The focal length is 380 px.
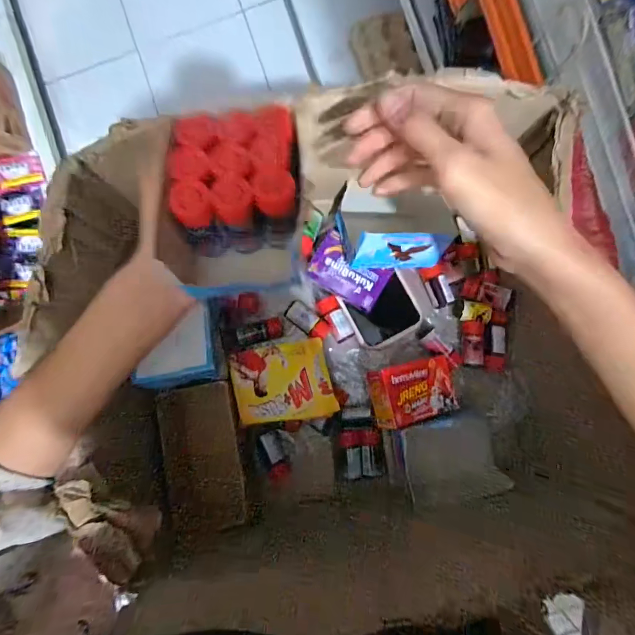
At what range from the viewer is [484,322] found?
0.437m

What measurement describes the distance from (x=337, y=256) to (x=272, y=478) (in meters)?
0.250

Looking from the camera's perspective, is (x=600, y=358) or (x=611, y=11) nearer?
(x=600, y=358)

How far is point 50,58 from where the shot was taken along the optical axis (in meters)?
0.988

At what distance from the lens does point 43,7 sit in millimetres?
993

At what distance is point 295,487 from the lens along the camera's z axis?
15.98 inches

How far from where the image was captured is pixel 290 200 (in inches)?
9.26

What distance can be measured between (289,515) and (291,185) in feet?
1.081

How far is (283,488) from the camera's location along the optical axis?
0.402 m

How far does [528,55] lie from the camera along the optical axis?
0.353 meters

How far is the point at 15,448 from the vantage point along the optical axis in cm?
24.3

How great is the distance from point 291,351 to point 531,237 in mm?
228

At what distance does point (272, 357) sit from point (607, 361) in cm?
26.3

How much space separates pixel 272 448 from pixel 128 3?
1.233 m

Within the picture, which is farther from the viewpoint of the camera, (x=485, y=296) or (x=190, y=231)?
(x=485, y=296)

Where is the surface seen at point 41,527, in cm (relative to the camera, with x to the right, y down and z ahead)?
(-18.1, 13.8, 24.9)

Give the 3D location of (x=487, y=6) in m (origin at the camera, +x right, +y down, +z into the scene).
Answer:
(0.169, -0.309, 0.375)

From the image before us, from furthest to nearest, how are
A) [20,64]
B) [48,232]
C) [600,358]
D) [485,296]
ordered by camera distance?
[20,64], [485,296], [48,232], [600,358]

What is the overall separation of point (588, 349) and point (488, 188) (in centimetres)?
12.2

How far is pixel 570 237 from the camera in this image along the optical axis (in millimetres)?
199

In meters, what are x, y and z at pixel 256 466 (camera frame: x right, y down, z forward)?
(-0.064, 0.158, 0.401)

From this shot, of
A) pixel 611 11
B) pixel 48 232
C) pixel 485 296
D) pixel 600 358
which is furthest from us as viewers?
pixel 485 296

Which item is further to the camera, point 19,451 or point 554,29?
point 554,29
